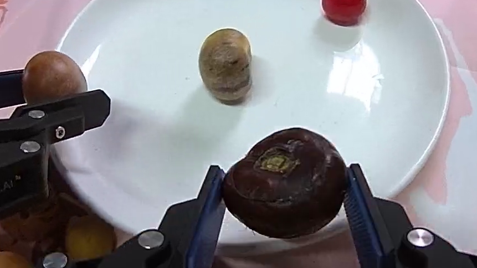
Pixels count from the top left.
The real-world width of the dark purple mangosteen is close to 39mm.
